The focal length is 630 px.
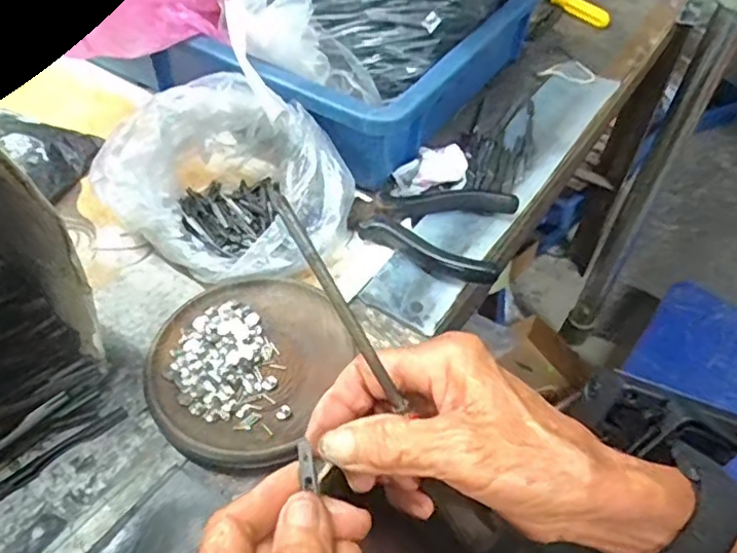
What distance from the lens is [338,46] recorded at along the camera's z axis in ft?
1.46

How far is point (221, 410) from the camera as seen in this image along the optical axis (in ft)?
1.07

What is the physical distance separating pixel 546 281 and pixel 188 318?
1.05m

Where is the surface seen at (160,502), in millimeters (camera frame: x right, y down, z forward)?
(-95, 103, 288)

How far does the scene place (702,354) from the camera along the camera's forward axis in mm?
1035

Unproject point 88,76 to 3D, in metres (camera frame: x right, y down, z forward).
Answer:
(-0.235, -0.168, 0.531)

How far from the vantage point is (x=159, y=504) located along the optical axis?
28.8cm

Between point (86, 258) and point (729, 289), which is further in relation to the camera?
point (729, 289)

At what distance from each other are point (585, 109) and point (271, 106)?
0.28 m

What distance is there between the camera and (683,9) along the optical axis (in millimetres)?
654

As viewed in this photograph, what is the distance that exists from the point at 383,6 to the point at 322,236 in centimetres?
17.5

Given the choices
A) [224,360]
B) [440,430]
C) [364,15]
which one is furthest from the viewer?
[364,15]

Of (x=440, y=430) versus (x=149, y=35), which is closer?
(x=440, y=430)

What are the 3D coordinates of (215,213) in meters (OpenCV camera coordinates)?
(-0.102, -0.042, 0.421)

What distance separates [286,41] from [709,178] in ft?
4.68

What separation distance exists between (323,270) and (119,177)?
0.672ft

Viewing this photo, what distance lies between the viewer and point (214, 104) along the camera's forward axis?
0.38 metres

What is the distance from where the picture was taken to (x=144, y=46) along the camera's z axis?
1.376ft

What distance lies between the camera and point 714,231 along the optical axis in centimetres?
147.2

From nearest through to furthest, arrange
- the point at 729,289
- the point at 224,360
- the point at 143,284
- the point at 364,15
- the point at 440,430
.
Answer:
the point at 440,430 → the point at 224,360 → the point at 143,284 → the point at 364,15 → the point at 729,289

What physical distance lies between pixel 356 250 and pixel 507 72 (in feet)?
0.86

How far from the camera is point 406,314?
1.243ft

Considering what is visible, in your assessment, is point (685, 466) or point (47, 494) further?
point (47, 494)
